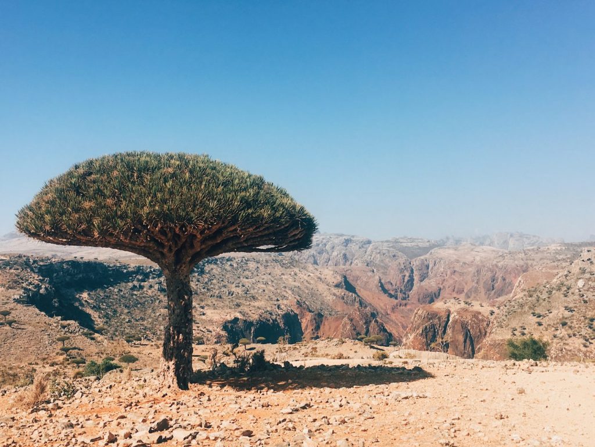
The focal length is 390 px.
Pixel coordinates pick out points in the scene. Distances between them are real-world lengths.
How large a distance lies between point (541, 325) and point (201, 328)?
5121 centimetres

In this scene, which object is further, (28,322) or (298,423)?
(28,322)

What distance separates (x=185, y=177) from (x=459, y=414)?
1058 centimetres

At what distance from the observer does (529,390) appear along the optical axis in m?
12.3

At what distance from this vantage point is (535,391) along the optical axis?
478 inches

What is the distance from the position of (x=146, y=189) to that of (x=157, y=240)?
6.67 ft

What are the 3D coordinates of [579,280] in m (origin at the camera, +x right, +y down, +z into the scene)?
(46.14, 9.29, 63.38)

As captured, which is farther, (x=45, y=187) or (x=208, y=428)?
(x=45, y=187)

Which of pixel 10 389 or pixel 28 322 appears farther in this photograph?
pixel 28 322

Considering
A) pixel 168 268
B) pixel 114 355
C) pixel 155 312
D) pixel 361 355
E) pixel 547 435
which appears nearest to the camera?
pixel 547 435

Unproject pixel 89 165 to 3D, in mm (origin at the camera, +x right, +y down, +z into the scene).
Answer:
(-7736, -2169, 14359)

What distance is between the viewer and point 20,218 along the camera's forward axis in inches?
530

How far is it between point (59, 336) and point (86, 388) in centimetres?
3322

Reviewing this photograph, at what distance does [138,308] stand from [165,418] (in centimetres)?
5898

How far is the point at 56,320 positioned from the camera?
4766 cm

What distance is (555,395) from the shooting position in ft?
38.1

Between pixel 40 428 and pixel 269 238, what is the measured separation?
28.7 ft

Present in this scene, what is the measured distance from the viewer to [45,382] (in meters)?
12.3

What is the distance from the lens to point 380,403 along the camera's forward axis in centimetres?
1068

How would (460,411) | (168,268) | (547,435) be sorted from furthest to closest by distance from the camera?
(168,268)
(460,411)
(547,435)

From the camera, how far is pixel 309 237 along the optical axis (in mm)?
16875

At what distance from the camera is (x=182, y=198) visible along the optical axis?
1207 cm

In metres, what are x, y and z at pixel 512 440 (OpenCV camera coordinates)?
(4.31, 4.34, 7.75)
